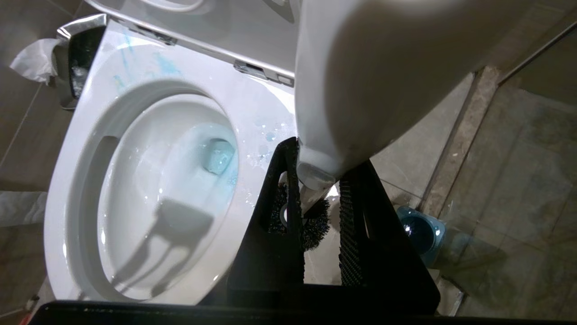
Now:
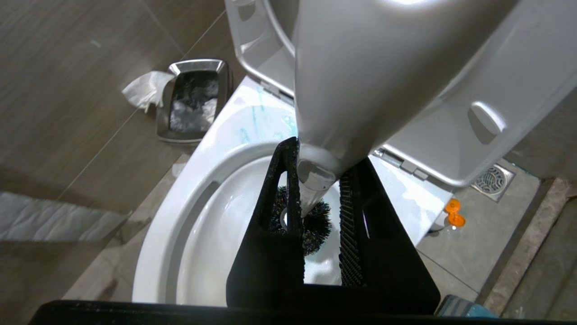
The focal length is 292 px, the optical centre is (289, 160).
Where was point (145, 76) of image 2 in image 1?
[32, 46]
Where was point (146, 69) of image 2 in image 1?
[31, 38]
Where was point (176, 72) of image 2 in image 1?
[67, 36]
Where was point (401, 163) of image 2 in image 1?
[264, 73]
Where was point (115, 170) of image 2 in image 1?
[46, 152]
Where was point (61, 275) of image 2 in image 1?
[30, 262]
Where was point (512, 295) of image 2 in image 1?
[449, 193]
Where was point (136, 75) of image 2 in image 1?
[21, 47]
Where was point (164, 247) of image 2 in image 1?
[66, 209]
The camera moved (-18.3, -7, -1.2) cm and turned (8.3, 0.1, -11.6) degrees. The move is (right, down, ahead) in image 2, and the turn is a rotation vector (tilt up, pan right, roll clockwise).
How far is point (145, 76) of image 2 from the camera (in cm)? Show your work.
Same point in image 1: (32, 46)
Lens distortion: small
With the camera's turn undone = (32, 46) rotated by (-8.3, -0.1, 11.6) degrees = (68, 46)
Disparity in x = 68 - 145 = -77 px
Pixels from centre = 68 - 289 = -221 px
Depth = (focal length · move right - pixels from centre · move ahead) / disparity = (292 · (-18.3) - (-221) · (-1.2)) / (-77) = (-5343.6 - 265.2) / (-77) = -5608.8 / (-77) = 72.8 cm
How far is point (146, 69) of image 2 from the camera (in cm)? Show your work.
Same point in image 1: (31, 38)
Lens distortion: small
With the camera's turn undone = (31, 38) rotated by (-8.3, -0.1, 11.6) degrees = (69, 39)
Disparity in x = 69 - 146 = -77 px
Pixels from centre = 69 - 289 = -220 px
Depth = (focal length · move right - pixels from centre · move ahead) / disparity = (292 · (-18.3) - (-220) · (-1.2)) / (-77) = (-5343.6 - 264) / (-77) = -5607.6 / (-77) = 72.8 cm
